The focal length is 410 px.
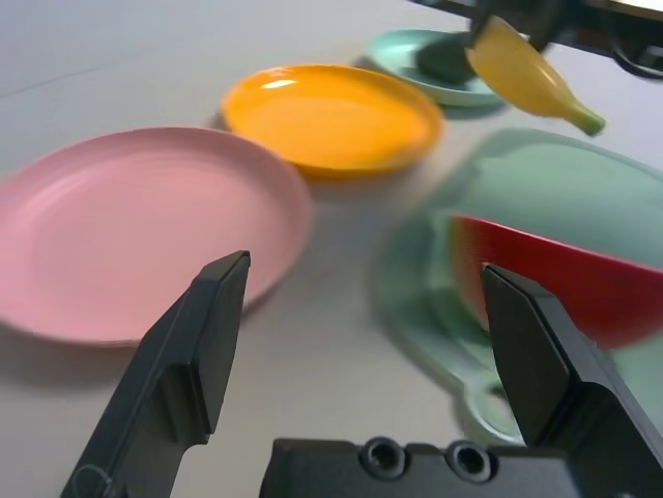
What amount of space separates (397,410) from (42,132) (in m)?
0.355

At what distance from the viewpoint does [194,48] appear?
0.494 metres

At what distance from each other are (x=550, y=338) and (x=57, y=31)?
24.64 inches

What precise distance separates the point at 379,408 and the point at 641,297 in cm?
13.2

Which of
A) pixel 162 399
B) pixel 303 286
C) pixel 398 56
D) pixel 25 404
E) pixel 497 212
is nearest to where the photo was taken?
pixel 162 399

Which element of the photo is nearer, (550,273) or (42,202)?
(550,273)

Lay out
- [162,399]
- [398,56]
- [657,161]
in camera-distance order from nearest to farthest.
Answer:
[162,399] < [657,161] < [398,56]

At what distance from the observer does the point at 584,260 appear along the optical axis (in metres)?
0.187

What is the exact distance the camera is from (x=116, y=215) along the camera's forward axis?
0.269 meters

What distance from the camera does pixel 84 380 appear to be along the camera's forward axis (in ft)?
0.632

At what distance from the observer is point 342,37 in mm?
559

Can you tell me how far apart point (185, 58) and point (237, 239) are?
0.318 m

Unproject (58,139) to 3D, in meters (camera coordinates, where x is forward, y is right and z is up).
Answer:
(0.332, -0.224, 0.092)

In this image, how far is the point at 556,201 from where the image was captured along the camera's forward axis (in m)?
0.327

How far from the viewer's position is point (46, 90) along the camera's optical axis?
38.8 centimetres

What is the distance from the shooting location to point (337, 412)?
0.623 feet

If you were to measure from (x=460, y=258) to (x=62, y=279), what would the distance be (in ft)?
0.711

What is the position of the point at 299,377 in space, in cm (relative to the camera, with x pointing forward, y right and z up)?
(20.1, -1.6, -6.2)

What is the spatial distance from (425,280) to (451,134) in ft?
0.678

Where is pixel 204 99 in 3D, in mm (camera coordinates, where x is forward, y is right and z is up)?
(405, -127, 152)

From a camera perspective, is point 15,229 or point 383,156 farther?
point 383,156

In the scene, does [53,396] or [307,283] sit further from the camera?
[307,283]

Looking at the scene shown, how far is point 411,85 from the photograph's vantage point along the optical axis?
434 millimetres
